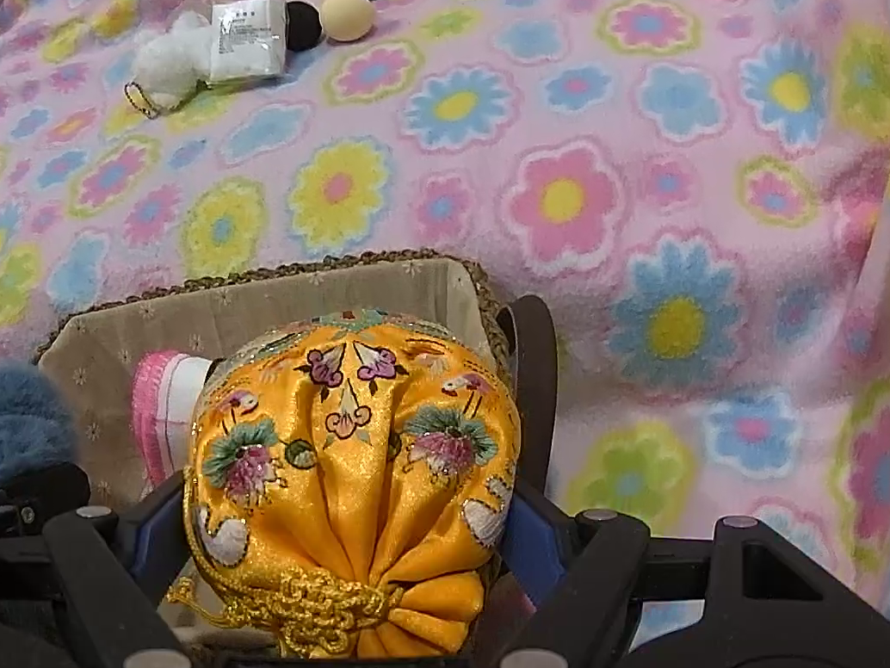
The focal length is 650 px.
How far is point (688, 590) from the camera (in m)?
0.081
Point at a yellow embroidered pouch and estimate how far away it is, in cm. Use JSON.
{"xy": [349, 479], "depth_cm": 10.5}
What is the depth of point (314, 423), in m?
0.112
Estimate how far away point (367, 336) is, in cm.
12.6
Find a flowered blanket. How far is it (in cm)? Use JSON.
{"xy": [742, 140], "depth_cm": 26.1}
